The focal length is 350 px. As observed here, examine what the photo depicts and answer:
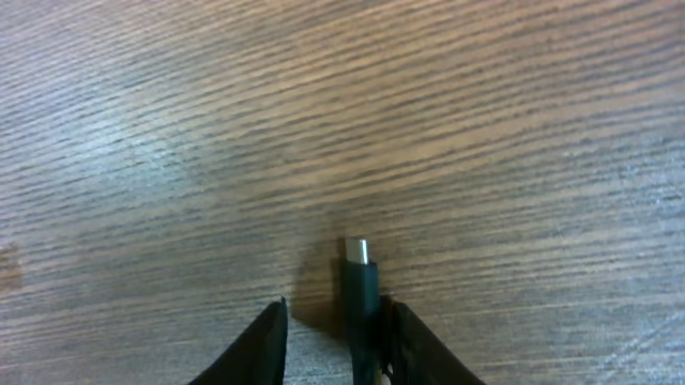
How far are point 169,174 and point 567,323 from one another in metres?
0.122

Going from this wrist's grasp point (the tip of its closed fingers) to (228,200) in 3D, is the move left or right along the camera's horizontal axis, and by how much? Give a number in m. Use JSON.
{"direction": "left", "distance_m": 0.034}

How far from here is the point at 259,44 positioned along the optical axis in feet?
0.343

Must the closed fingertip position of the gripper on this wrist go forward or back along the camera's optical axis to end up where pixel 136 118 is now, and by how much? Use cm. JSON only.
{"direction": "forward", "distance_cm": 1.8}

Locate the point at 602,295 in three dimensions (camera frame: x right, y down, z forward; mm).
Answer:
(67, 26, 87)

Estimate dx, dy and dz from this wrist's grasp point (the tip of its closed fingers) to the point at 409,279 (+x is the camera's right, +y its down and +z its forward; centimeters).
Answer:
(2.0, -1.0, 0.2)

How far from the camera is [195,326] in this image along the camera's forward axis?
10.9cm

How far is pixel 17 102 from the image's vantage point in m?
0.122

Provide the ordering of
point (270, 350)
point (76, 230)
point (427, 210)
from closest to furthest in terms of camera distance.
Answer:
1. point (270, 350)
2. point (427, 210)
3. point (76, 230)

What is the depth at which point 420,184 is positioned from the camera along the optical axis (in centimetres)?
9.6

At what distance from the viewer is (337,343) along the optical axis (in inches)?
3.94

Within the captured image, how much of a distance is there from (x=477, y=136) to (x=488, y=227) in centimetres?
2.5

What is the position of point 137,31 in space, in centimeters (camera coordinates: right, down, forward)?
(-6.6, -5.3, 11.3)

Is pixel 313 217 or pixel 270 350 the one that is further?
pixel 313 217

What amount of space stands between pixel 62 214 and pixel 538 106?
153 millimetres

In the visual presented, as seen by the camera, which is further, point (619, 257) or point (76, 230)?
point (76, 230)

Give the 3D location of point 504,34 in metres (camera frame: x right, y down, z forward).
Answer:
(0.044, -0.042, 0.091)

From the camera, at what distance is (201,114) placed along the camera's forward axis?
10.8 cm

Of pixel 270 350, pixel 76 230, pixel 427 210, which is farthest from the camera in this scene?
pixel 76 230

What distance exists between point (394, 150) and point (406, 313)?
0.043m

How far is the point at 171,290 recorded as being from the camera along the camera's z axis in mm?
110

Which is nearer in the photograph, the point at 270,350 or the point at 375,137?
the point at 270,350

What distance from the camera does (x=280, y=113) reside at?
0.339 ft

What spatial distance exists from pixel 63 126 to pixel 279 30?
0.083m

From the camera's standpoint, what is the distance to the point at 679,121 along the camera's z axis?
3.31 inches

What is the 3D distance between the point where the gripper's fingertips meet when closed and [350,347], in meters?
0.009

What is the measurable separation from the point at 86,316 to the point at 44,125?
6.7cm
